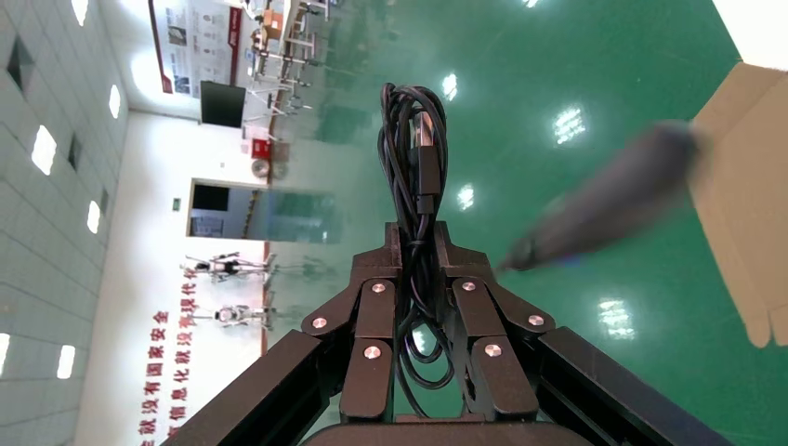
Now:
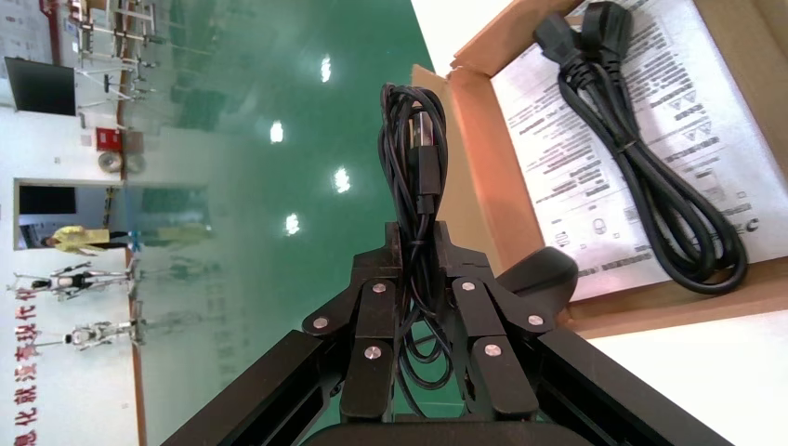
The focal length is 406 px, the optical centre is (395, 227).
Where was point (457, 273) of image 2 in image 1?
on the gripper
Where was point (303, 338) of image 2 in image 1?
on the gripper
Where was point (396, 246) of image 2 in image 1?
on the gripper
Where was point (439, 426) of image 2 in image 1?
on the gripper
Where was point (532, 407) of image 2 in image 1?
on the gripper
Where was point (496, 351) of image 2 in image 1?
on the gripper
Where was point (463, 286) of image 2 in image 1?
on the gripper
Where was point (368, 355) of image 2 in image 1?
on the gripper
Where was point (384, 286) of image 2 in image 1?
on the gripper
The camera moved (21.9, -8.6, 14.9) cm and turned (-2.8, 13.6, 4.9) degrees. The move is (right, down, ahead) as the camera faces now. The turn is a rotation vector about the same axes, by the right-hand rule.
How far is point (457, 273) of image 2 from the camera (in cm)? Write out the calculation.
Same point in image 1: it moves with the camera, so can't triangulate
Estimated depth: about 12.8 cm
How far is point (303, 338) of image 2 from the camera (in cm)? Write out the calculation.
Same point in image 1: it moves with the camera, so can't triangulate
Estimated depth: about 10.1 cm
